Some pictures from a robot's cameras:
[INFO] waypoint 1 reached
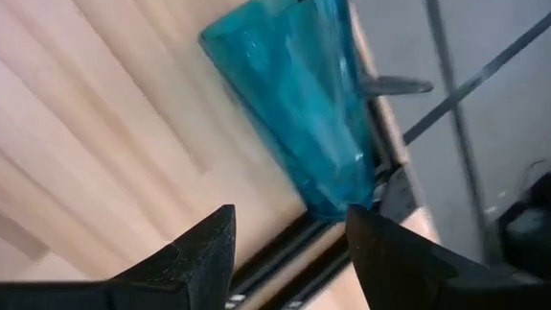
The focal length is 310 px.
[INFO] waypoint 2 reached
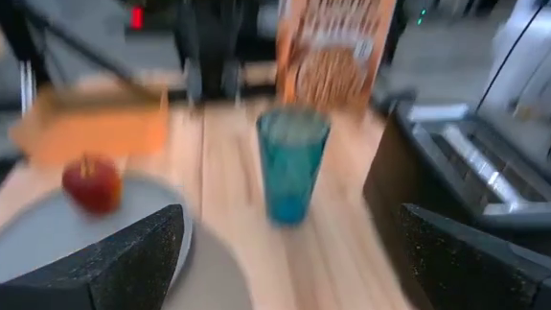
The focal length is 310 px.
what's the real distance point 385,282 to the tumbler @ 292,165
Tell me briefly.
distance from point 385,282 to the tumbler @ 292,165 is roughly 7.4 in
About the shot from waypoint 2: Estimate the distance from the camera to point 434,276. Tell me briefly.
Point 434,276 appears at a camera distance of 3.5 in.
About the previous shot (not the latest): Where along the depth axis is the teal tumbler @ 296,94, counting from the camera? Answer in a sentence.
The picture puts the teal tumbler @ 296,94 at a depth of 7.9 in.
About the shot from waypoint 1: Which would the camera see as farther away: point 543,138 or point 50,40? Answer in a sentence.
Between point 543,138 and point 50,40, the one lying at greater depth is point 543,138.
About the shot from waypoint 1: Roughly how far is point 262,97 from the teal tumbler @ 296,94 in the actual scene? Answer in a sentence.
A straight line from point 262,97 to the teal tumbler @ 296,94 would be 0.8 in long.
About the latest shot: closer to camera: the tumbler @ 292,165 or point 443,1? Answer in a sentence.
Of the tumbler @ 292,165 and point 443,1, the camera is closer to the tumbler @ 292,165.
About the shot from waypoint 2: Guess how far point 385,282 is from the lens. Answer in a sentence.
Seen from the camera, point 385,282 lies at a depth of 15.2 in.
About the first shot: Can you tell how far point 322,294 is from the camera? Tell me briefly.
Point 322,294 lies at roughly 12.5 in from the camera.
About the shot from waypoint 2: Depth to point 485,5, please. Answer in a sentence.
Seen from the camera, point 485,5 lies at a depth of 147.9 in.
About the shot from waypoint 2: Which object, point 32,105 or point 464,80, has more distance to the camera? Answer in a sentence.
Of point 32,105 and point 464,80, the more remote from the camera is point 464,80.
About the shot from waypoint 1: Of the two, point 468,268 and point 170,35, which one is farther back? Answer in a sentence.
From the camera's viewpoint, the farther of point 468,268 and point 170,35 is point 170,35.
